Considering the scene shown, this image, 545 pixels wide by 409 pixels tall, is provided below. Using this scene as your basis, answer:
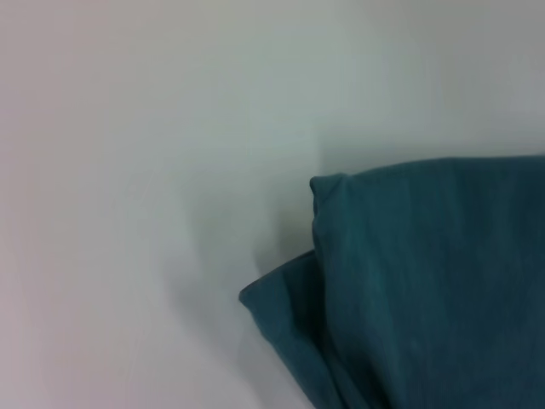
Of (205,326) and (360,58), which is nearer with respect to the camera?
(205,326)

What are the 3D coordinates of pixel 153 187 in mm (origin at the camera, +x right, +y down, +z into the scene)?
(-50, -9, 230)

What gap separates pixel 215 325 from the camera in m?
0.215

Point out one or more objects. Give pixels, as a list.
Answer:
- shirt (426, 281)

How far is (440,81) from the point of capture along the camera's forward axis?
0.818 ft

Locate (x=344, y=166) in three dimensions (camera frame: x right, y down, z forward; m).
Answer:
(0.036, -0.019, 0.239)

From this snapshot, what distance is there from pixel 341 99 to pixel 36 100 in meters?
0.140

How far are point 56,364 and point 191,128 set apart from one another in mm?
114

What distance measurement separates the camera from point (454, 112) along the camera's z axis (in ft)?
0.806

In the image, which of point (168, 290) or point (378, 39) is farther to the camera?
point (378, 39)

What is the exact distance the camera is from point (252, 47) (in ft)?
0.825

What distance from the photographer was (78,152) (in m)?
0.232

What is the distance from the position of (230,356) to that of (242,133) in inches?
3.91

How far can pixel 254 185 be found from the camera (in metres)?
0.233

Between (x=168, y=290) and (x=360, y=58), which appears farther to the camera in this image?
(x=360, y=58)

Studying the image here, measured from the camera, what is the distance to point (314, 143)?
24.1cm

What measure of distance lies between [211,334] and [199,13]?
0.152m

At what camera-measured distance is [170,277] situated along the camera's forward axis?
0.721ft
